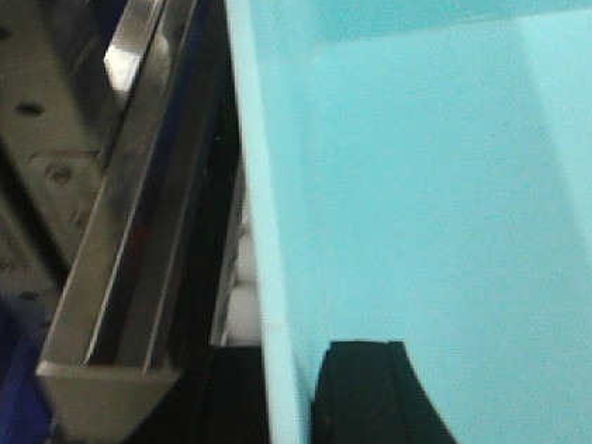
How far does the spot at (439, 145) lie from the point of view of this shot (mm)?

218 mm

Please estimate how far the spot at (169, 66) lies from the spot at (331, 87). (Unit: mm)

240 mm

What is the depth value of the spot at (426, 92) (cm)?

22.4 cm

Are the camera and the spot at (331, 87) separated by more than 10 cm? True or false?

true

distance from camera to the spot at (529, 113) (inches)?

8.6 in

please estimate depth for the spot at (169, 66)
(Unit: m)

0.441 m

